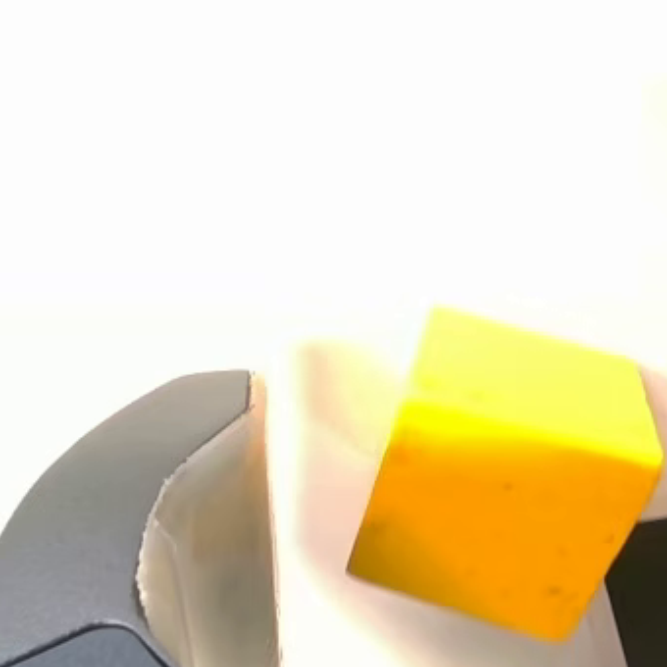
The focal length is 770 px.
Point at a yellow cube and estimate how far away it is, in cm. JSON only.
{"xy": [520, 469], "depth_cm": 12.1}
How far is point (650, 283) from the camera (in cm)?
13.8
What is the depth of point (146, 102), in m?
0.15
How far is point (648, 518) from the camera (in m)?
0.16
